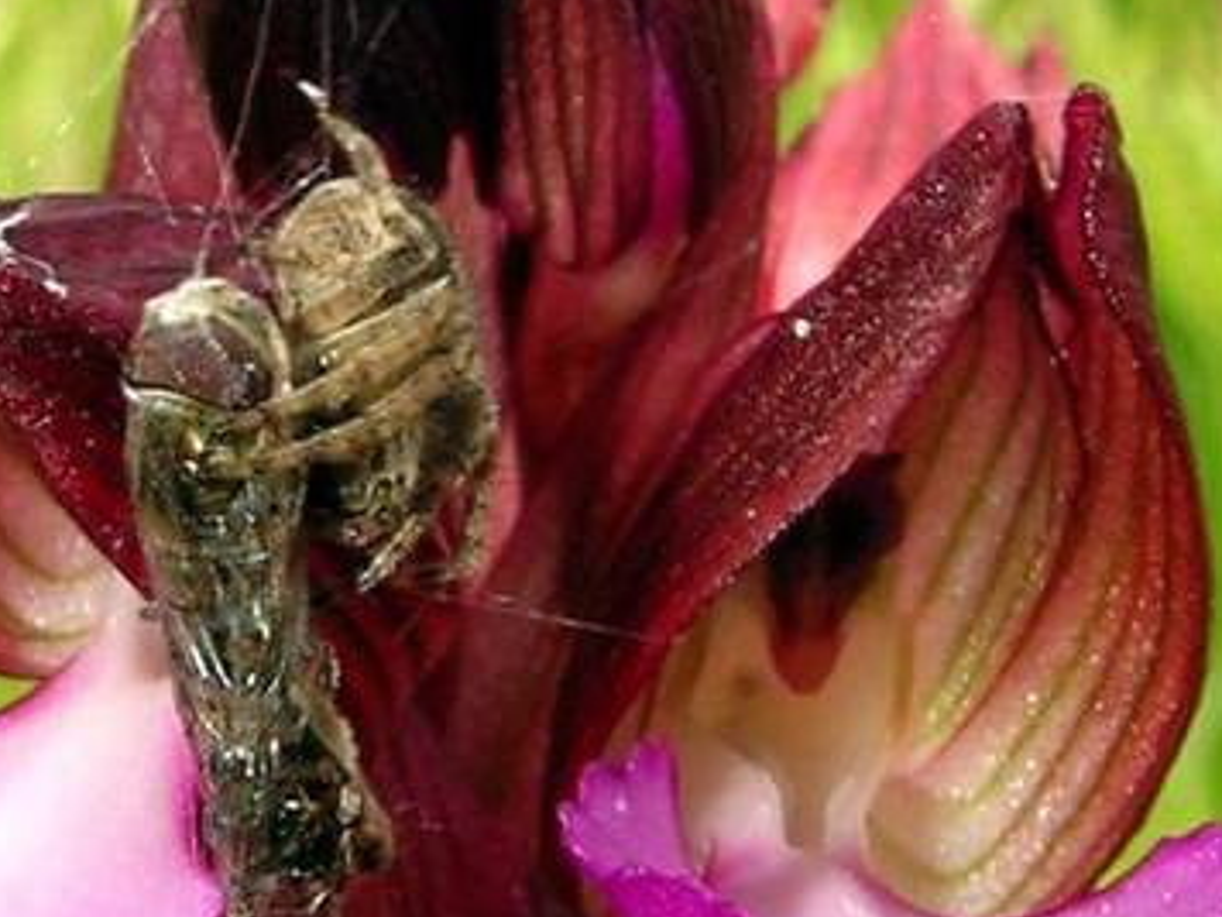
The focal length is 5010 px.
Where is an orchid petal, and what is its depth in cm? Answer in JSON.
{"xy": [986, 589], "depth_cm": 11.8}
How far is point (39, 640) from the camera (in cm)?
11.4
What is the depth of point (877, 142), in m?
0.131
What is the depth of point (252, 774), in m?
0.105
